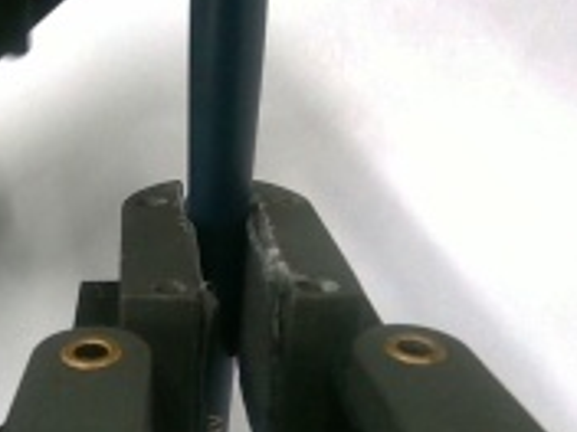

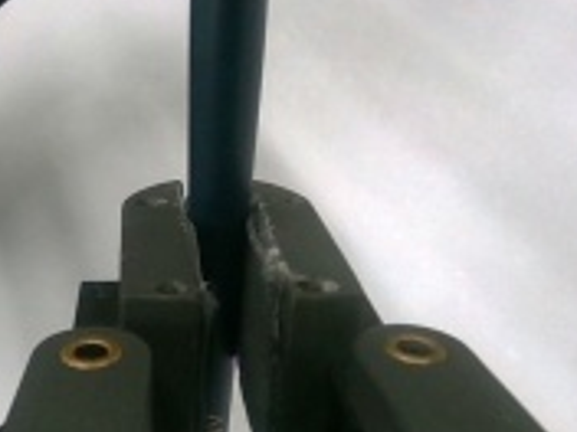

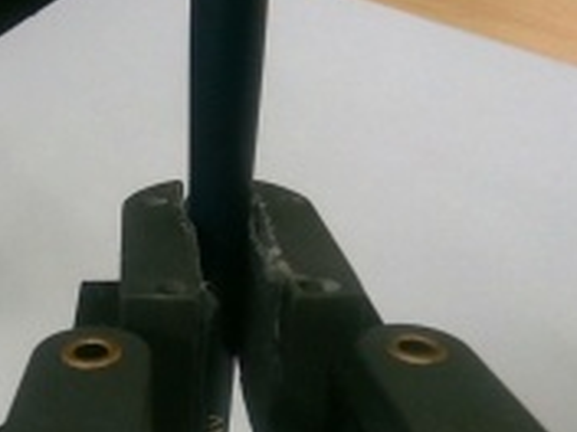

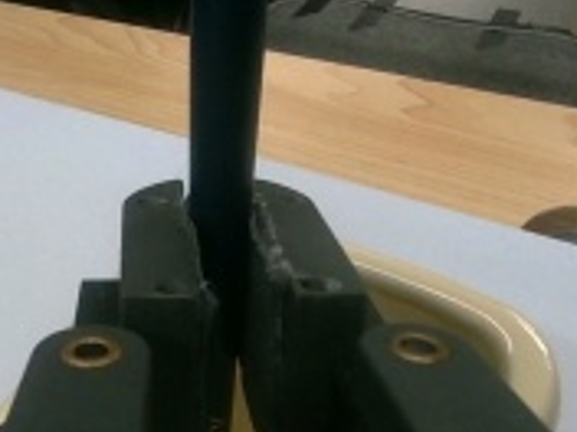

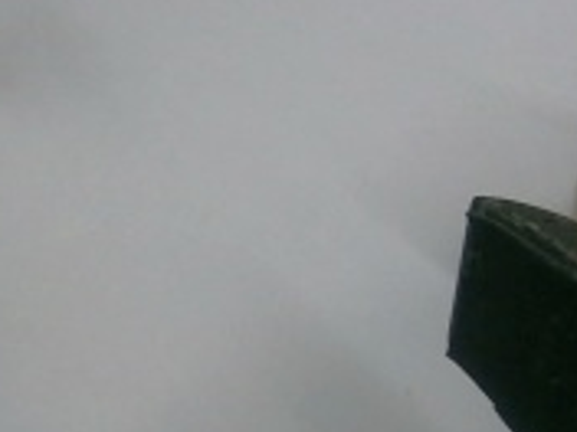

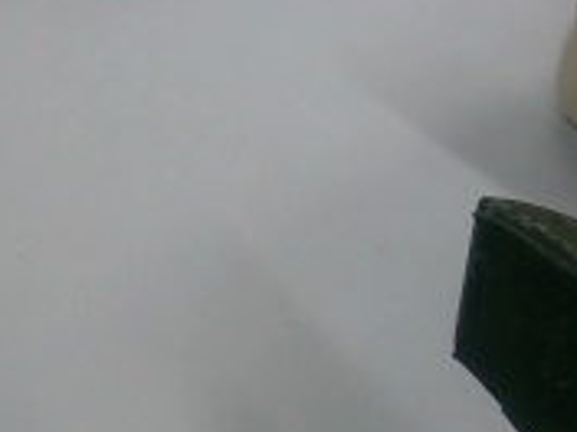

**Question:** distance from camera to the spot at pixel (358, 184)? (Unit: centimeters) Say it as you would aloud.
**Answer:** Twenty-two centimetres

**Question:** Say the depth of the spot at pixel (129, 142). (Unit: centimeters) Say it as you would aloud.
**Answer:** Twenty-four centimetres

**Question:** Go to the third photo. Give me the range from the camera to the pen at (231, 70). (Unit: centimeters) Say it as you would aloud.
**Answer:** Nine centimetres

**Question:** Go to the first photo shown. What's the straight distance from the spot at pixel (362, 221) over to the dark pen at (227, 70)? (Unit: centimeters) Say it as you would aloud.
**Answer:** Thirteen centimetres

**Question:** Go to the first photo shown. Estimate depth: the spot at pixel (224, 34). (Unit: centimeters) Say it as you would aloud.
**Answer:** Nine centimetres

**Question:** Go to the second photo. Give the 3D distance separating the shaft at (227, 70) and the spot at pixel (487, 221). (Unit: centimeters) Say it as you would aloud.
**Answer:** Twelve centimetres

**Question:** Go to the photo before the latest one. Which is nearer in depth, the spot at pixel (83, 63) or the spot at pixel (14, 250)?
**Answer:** The spot at pixel (14, 250)

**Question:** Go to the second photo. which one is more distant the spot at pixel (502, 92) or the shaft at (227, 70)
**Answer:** The spot at pixel (502, 92)

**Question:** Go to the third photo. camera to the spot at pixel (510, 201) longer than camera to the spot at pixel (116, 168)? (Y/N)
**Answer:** N

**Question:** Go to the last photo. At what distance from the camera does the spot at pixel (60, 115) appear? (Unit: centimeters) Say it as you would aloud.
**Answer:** Twenty-five centimetres

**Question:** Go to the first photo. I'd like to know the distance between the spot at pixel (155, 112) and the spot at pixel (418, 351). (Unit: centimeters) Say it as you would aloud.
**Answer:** Twenty-four centimetres

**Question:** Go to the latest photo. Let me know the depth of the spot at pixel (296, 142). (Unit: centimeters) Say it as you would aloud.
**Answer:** Twenty-four centimetres

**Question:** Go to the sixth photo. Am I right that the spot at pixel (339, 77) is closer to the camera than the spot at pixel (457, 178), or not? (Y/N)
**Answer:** N

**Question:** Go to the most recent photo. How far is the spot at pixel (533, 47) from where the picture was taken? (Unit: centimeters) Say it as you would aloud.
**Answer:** Twenty-five centimetres

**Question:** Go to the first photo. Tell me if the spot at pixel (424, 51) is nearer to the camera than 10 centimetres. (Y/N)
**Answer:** N

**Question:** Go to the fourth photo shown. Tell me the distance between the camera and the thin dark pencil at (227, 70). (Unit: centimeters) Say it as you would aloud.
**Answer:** Nine centimetres

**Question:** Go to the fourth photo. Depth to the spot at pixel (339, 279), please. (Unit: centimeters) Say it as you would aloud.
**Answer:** Eight centimetres

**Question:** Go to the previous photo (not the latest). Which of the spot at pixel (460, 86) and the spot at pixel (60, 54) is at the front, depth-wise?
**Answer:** The spot at pixel (460, 86)

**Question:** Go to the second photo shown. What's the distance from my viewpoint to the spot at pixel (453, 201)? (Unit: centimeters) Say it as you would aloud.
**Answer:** Twenty centimetres

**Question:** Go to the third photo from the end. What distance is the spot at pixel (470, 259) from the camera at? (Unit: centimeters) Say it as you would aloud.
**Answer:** Twenty-seven centimetres

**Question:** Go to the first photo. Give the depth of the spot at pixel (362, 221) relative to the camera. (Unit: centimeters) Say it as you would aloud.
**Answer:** Twenty-one centimetres

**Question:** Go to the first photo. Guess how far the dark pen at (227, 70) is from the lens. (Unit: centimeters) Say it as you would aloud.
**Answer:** Nine centimetres

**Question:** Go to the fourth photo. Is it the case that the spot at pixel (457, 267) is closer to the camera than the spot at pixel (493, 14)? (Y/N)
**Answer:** Y

